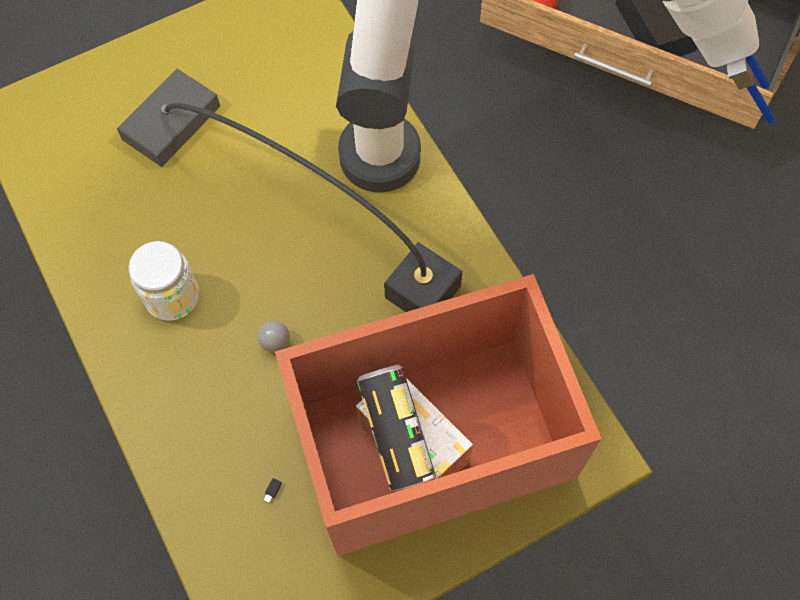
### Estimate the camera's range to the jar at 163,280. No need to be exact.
Around 1.2m

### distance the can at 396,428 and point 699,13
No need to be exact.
Around 0.5m

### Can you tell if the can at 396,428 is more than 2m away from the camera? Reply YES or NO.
NO

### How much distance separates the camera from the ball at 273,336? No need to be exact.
Around 1.3m

